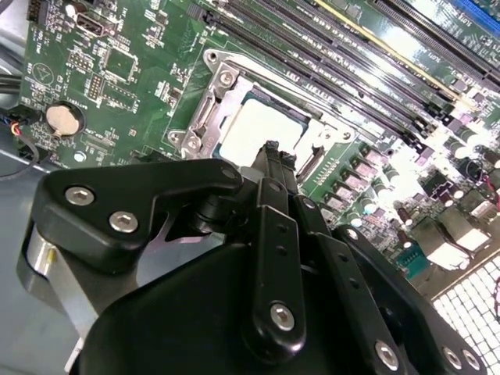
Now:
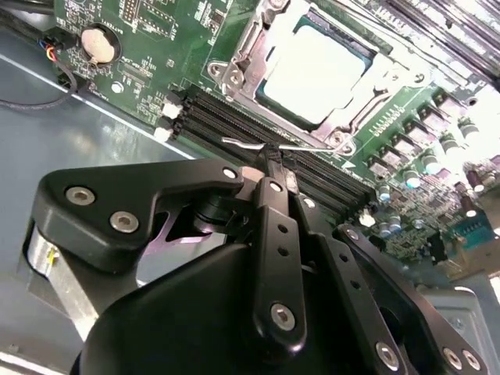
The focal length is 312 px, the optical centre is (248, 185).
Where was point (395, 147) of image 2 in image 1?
[337, 193]
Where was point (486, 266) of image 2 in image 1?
[428, 290]
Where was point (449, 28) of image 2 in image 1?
[362, 98]
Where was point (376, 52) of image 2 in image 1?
[310, 118]
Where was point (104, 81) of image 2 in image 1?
[66, 152]
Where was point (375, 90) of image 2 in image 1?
[313, 147]
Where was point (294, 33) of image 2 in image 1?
[242, 105]
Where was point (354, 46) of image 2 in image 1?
[291, 113]
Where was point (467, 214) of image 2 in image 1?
[404, 246]
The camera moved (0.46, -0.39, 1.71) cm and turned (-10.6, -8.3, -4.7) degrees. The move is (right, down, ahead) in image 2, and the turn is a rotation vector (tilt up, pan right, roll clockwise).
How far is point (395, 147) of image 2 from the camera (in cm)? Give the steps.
In image 1: (337, 193)
Lens distortion: small
Corrected for the turn = (337, 193) rotated by (10.6, 8.3, 4.7) degrees = (391, 143)
Disparity in x = 391 - 395 = -4 px, too small to triangulate
Estimated depth ≈ 18.1 cm
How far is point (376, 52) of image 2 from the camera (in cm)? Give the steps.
In image 1: (310, 118)
Lens distortion: small
Corrected for the turn = (310, 118) rotated by (10.6, 8.3, 4.7) degrees = (373, 58)
Disparity in y = 58 - 52 = 6 px, too small to triangulate
Estimated depth ≈ 15.0 cm
